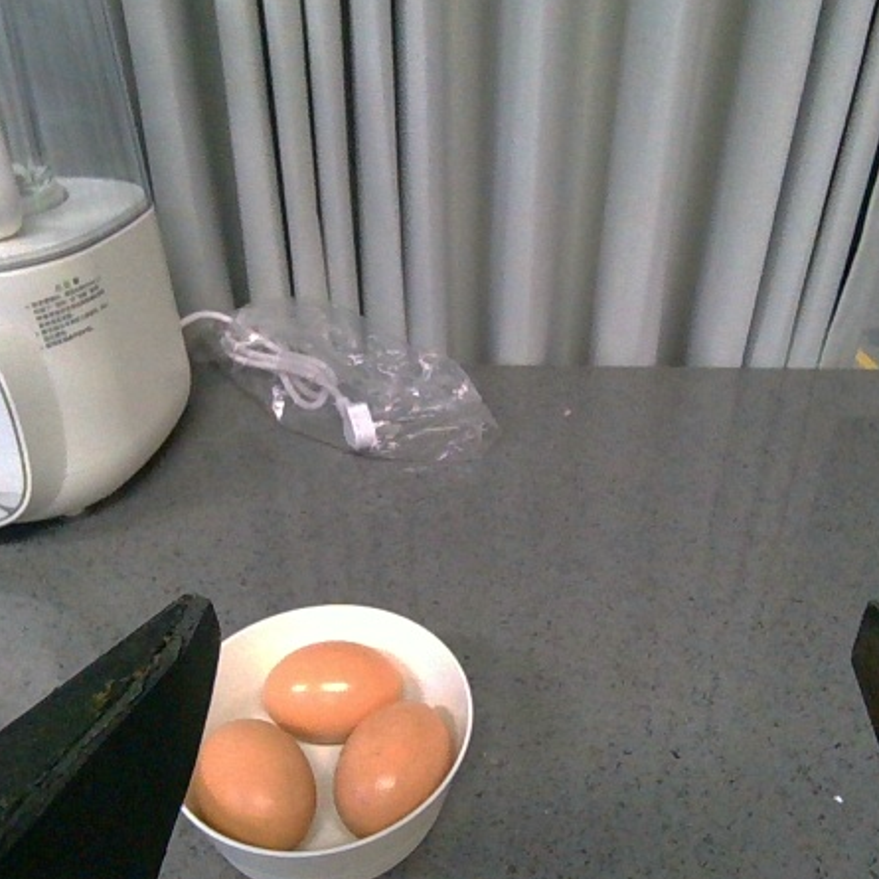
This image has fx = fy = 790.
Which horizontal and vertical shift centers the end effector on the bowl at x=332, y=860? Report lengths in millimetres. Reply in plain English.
50 millimetres to the left and 179 millimetres down in the gripper's frame.

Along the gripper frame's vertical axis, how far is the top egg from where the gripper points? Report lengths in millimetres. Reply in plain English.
Jog 177 millimetres down.

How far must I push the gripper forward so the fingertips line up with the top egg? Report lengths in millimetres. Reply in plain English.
Still 154 millimetres.

